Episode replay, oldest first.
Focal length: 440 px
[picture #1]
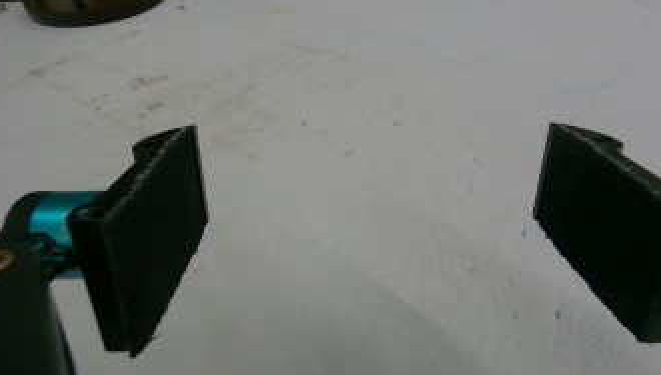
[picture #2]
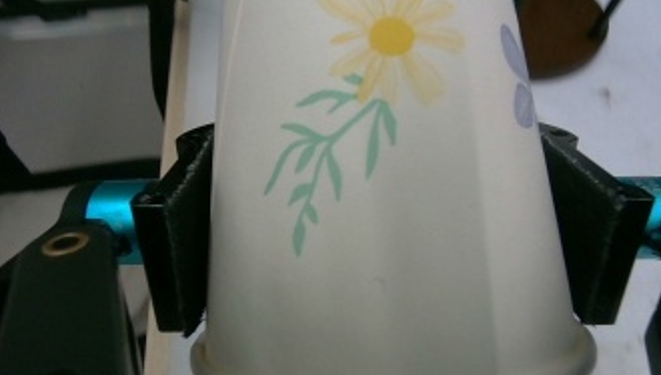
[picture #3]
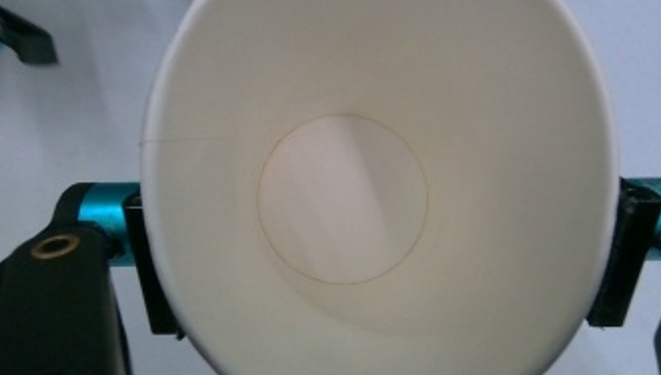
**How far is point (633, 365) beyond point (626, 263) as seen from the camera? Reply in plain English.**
Subtracting the depth of point (626, 263) from that of point (633, 365) gives 113 mm.

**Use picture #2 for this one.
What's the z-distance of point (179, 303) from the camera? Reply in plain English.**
The z-distance from the camera to point (179, 303) is 78 mm.

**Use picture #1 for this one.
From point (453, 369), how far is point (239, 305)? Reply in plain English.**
The distance of point (453, 369) from point (239, 305) is about 67 mm.

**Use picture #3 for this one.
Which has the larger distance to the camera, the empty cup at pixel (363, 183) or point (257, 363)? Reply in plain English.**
From the camera's viewpoint, the farther of the empty cup at pixel (363, 183) and point (257, 363) is the empty cup at pixel (363, 183).

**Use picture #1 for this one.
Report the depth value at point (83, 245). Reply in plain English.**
The scene depth at point (83, 245) is 67 mm.

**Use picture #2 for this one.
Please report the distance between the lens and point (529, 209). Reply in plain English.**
From the lens, point (529, 209) is about 68 mm away.

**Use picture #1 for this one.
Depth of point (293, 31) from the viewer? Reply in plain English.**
Point (293, 31) sits 291 mm from the camera.

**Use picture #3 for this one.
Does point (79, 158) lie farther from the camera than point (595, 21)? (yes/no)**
no

